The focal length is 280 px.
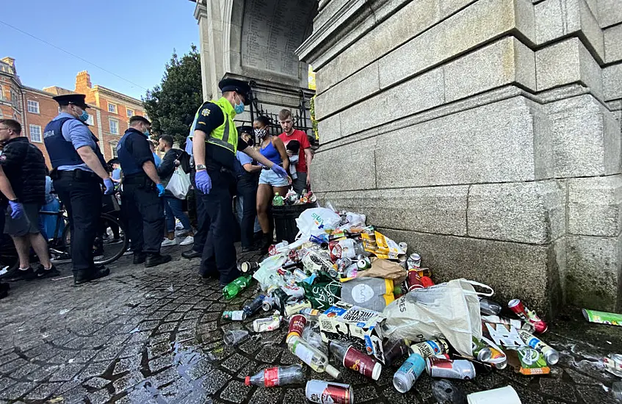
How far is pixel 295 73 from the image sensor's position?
30.0ft

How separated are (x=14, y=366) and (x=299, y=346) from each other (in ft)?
6.73

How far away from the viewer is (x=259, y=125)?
4.88 metres

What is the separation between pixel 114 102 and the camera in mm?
42375

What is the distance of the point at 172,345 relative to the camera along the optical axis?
2037mm

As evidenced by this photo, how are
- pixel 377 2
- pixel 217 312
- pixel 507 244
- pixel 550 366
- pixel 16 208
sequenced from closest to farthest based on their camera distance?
1. pixel 550 366
2. pixel 507 244
3. pixel 217 312
4. pixel 377 2
5. pixel 16 208

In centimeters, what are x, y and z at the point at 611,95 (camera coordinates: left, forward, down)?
(-278, 257, -99)

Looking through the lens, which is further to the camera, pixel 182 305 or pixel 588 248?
pixel 182 305

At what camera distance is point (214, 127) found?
2.99 m

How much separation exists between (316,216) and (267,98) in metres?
6.45

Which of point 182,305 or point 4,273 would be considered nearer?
point 182,305

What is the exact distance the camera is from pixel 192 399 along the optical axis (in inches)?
58.6

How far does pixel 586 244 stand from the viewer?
84.3 inches

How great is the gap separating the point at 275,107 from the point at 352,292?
7581 millimetres

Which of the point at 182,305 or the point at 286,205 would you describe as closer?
the point at 182,305

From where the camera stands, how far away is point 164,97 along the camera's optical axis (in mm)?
17484

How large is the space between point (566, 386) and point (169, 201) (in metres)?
6.53

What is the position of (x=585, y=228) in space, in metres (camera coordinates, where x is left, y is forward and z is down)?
(-2.12, 2.14, 0.21)

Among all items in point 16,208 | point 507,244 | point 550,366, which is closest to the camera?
point 550,366

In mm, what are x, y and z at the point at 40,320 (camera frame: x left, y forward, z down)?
(2628, 2688, 1150)

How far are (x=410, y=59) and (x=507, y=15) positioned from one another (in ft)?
2.86

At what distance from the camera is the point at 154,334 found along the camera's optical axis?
2.22 m

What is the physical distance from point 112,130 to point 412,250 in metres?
50.5
